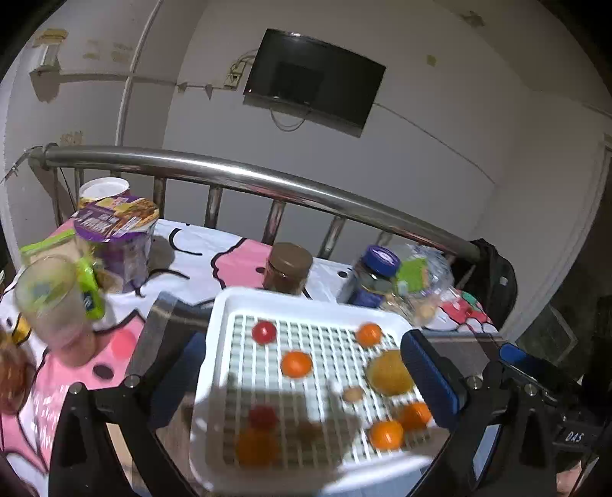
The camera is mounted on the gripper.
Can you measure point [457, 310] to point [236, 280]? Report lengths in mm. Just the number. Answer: 576
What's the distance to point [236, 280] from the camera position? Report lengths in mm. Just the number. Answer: 387
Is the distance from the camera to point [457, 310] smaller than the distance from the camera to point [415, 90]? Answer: yes
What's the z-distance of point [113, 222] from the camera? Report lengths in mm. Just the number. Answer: 229
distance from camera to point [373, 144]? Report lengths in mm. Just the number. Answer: 1379
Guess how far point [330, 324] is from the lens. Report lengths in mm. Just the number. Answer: 350
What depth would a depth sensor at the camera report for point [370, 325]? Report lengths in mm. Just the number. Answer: 328
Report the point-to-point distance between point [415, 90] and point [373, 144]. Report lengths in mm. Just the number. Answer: 544
